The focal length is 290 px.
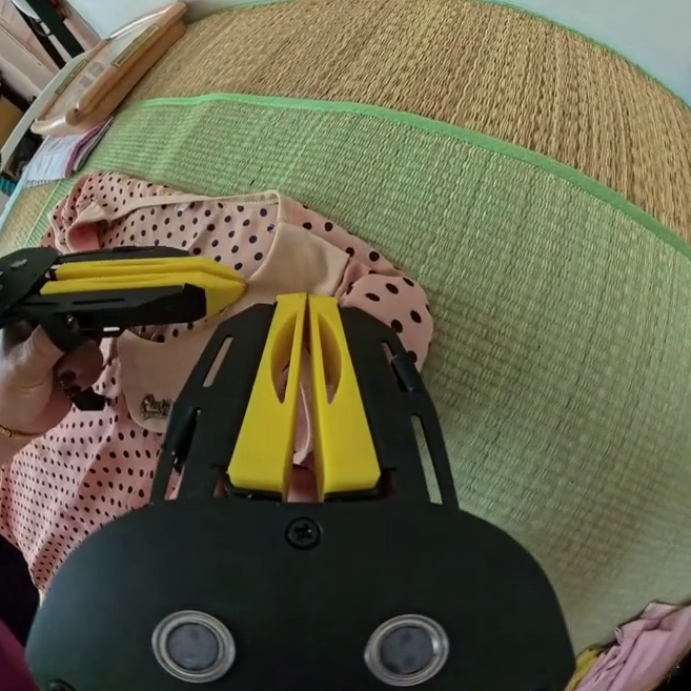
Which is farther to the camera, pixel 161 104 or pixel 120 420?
pixel 161 104

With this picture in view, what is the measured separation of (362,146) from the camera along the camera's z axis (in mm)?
200

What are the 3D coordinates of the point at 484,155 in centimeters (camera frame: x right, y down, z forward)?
(11.1, -13.8, 18.1)

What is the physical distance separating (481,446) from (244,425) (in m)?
0.151

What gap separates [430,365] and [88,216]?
38.5 cm

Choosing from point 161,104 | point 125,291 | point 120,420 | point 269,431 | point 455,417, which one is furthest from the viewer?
point 161,104

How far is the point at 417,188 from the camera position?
19.0 centimetres

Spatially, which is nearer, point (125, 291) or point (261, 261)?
point (125, 291)

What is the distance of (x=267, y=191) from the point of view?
0.680 ft

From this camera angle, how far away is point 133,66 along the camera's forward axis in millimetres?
260

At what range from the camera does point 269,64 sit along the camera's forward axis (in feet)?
0.766

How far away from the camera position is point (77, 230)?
23.3 cm

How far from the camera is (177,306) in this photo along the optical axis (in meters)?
0.147

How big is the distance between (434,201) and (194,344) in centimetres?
20.1

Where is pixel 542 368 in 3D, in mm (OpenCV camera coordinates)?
(123, 18, 165)

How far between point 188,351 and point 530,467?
244 mm

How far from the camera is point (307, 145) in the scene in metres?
0.208

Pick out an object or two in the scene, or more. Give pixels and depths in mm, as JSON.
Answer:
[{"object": "green mat", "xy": [531, 287], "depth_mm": 170}]
